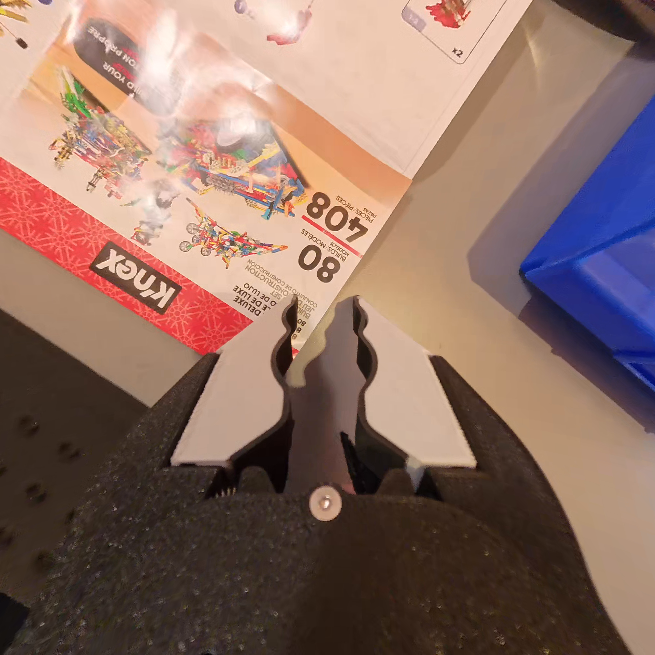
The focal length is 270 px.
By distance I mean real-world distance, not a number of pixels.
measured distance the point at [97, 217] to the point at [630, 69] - 325 mm
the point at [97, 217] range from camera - 146 mm
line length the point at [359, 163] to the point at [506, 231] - 95 mm
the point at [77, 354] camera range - 147 mm
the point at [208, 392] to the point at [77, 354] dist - 120 mm
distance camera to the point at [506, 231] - 163 mm
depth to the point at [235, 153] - 150 mm
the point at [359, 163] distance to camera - 155 mm
